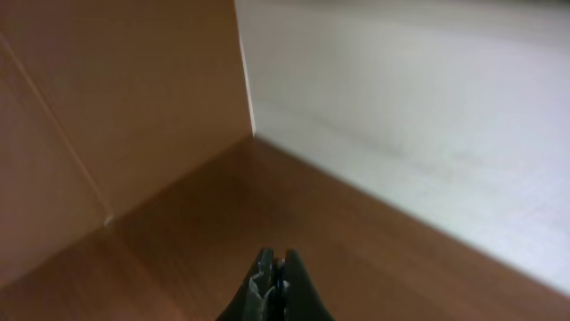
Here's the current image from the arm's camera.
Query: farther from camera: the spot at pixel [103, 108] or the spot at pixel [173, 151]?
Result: the spot at pixel [173, 151]
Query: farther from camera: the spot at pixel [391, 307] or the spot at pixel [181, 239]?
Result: the spot at pixel [181, 239]
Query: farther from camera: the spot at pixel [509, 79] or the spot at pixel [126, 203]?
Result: the spot at pixel [126, 203]
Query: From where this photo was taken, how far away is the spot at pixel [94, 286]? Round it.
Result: 0.49 m
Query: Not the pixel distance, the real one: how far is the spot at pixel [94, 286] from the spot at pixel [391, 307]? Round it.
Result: 0.50 m
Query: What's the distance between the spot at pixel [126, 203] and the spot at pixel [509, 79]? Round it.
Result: 0.71 m
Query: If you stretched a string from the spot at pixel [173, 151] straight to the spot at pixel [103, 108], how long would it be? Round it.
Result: 0.17 m
